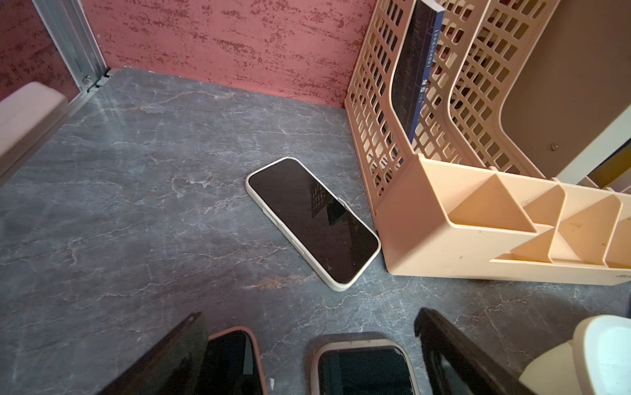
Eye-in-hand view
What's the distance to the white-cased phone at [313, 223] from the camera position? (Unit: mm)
I'd say 232 mm.
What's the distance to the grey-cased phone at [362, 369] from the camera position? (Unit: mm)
I'd say 161 mm.
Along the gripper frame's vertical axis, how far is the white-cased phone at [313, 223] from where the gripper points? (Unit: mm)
The gripper's vertical error to the white-cased phone at [313, 223], expressed in its own frame, is 41 mm down.
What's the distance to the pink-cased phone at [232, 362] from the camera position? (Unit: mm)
I'd say 146 mm.
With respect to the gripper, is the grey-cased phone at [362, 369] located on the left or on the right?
Pretty sure it's right.
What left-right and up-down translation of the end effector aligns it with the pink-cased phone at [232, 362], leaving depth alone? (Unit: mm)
54 mm left and 70 mm down, then it's aligned.
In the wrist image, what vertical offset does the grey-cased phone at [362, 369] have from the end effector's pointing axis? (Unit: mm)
Just 91 mm down.
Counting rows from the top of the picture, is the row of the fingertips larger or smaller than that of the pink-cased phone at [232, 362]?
The row number is smaller for the fingertips.
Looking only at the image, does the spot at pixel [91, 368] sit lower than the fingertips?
Yes.
